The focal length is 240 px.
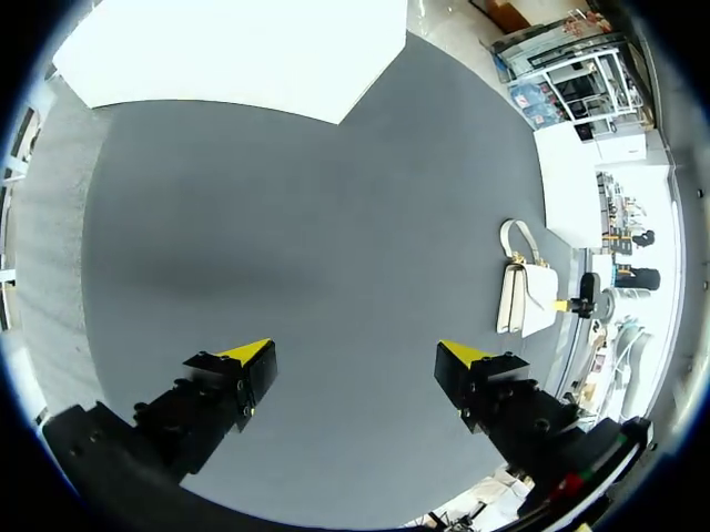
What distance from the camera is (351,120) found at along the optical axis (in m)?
0.252

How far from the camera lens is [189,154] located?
7.15 inches

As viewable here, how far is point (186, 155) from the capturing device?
0.181 meters

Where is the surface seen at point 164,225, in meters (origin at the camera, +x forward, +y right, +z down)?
(0.177, -0.191, -0.039)

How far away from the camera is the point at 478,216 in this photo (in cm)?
34.7

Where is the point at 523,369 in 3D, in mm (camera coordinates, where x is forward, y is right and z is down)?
(64, 63, 39)

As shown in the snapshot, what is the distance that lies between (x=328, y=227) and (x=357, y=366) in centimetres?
16.8

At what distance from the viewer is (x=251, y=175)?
21.2cm

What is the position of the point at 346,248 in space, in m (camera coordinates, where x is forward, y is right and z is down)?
(0.257, -0.009, -0.017)

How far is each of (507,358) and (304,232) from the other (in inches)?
8.32

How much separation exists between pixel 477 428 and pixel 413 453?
40.0 centimetres

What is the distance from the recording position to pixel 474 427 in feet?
0.207

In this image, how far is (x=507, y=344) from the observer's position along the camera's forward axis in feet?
1.349

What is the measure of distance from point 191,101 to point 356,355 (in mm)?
366

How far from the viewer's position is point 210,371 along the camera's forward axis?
0.063 metres

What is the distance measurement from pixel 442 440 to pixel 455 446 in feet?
0.254

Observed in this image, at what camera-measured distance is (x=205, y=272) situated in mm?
199

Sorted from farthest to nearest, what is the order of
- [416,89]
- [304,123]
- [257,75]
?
[416,89] → [304,123] → [257,75]

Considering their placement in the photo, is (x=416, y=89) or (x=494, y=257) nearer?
(x=416, y=89)

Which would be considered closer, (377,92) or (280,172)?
(280,172)

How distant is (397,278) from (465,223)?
152 millimetres

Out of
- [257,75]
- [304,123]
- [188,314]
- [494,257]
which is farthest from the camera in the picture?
[494,257]

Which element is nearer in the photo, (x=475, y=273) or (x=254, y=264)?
(x=254, y=264)
